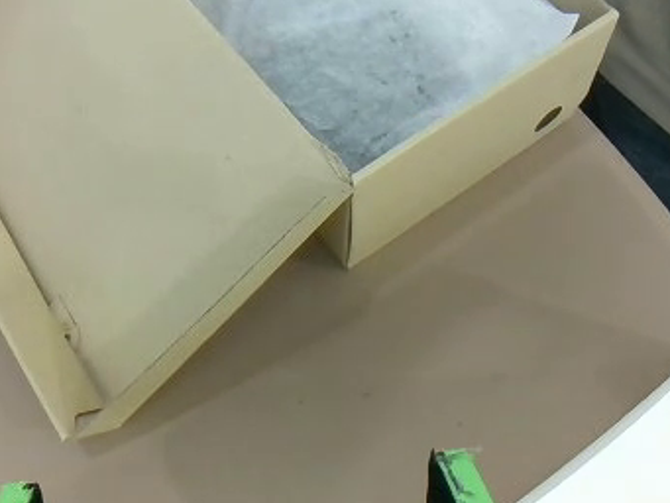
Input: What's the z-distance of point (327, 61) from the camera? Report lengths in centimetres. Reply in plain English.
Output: Point (327, 61) has a depth from the camera of 42.8 cm.
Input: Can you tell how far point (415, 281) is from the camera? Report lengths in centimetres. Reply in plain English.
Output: Measured from the camera, point (415, 281) is 45.6 cm away.
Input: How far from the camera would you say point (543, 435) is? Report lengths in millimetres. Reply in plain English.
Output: The z-distance from the camera to point (543, 435) is 418 mm.
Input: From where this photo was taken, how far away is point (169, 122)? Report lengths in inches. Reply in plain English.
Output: Measured from the camera, point (169, 122) is 15.7 in away.
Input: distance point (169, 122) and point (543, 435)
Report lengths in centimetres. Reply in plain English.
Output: A string stretched from point (169, 122) to point (543, 435) would measure 29.2 cm.
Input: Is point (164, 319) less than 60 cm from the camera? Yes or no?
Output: yes
